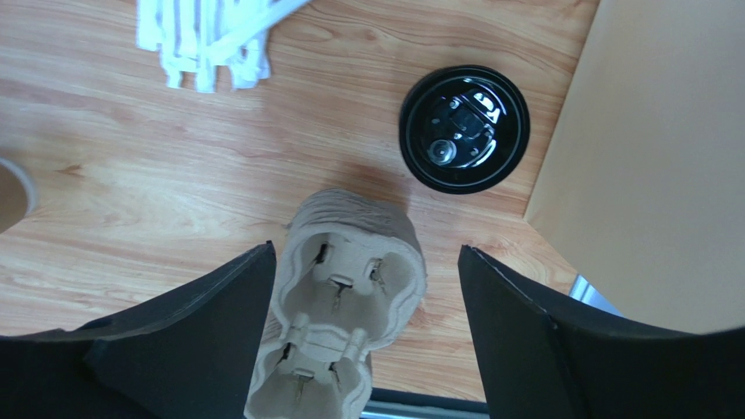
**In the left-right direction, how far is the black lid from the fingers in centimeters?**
Best guess: 6.9 cm to the right.

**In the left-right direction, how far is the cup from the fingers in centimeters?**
Best guess: 31.3 cm to the left.

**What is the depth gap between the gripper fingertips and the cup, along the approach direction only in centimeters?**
Around 14.4 cm to go.

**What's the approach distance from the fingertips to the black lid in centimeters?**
The black lid is 13.4 cm ahead.

